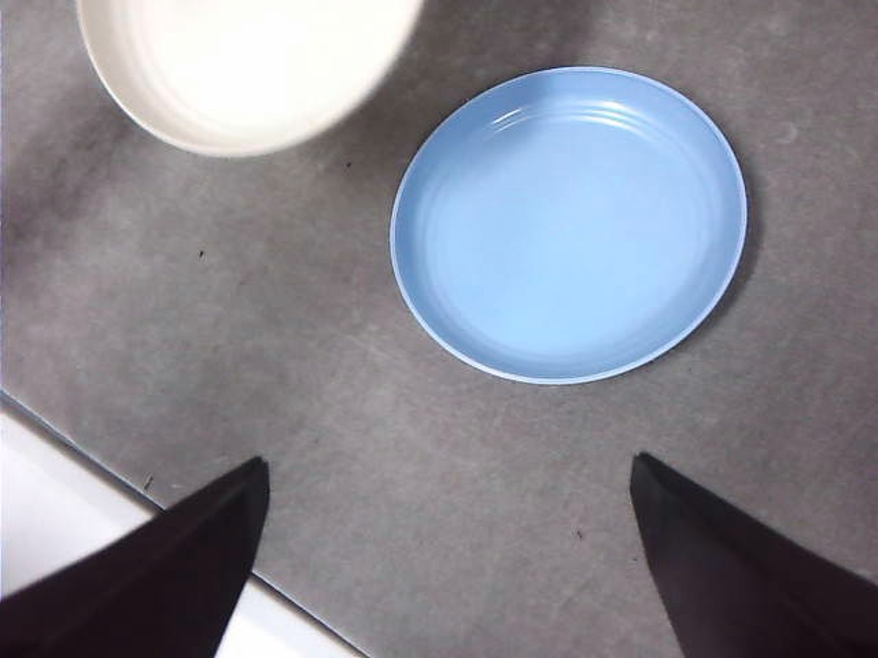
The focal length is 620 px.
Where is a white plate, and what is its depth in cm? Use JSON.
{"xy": [240, 62], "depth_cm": 38.4}
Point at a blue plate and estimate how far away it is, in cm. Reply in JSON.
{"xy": [570, 221], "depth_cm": 37.2}
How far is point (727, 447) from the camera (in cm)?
31.7
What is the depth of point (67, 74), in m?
0.532
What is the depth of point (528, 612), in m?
0.314
